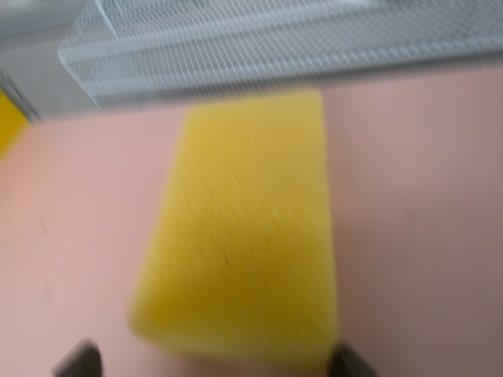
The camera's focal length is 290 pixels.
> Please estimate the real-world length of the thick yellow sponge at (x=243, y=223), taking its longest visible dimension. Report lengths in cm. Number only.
11
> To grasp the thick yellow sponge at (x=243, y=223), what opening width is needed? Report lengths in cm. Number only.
7
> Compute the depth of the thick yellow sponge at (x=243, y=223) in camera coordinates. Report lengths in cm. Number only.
11
